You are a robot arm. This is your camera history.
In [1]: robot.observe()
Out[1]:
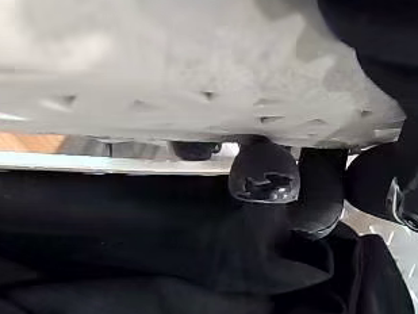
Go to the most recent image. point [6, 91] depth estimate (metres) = 0.073
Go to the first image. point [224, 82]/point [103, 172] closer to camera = point [224, 82]
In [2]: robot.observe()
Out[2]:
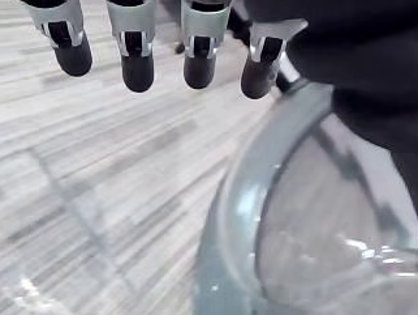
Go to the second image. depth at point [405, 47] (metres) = 0.060
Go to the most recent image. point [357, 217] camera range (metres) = 0.229
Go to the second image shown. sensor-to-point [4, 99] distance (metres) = 0.595
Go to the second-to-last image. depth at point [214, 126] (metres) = 0.097
